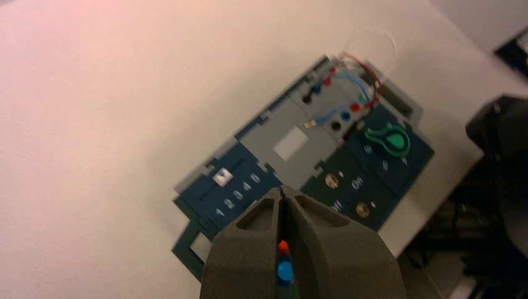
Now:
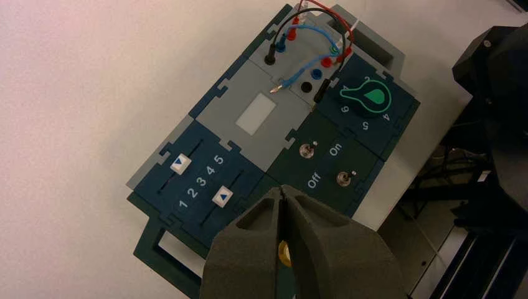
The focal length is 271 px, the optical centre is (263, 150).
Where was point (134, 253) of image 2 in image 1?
[172, 250]
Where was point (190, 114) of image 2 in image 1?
[235, 136]
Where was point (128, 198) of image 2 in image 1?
[174, 201]
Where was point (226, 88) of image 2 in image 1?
[268, 118]
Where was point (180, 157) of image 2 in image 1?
[224, 171]
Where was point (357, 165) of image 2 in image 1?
[375, 199]
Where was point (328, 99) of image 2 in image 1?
[354, 139]
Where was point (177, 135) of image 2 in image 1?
[222, 152]
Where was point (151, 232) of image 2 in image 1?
[189, 233]
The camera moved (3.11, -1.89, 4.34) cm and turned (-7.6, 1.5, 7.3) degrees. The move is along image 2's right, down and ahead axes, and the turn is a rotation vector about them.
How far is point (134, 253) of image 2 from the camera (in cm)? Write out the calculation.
Match in image 1: (172, 250)
Lens distortion: small
Without the rotation = (172, 250) rotated by (7.6, -1.5, -7.3) degrees = (179, 222)
Parallax in x = 179 − 134 = 45 px
Pixels from centre = 179 − 263 = -84 px
Depth = (focal length × move right − pixels from centre × move ahead) / parallax = (271 × 3.11 − (-84) × 4.34) / 45 = (842.81 − (-364.56)) / 45 = 1207.37 / 45 = 26.8 cm
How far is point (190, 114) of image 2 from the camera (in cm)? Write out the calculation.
Match in image 1: (235, 136)
Lens distortion: small
Without the rotation = (235, 136) rotated by (7.6, -1.5, -7.3) degrees = (223, 104)
Parallax in x = 223 − 190 = 33 px
Pixels from centre = 223 − 263 = -40 px
Depth = (focal length × move right − pixels from centre × move ahead) / parallax = (271 × 3.11 − (-40) × 4.34) / 33 = (842.81 − (-173.6)) / 33 = 1016.41 / 33 = 30.8 cm
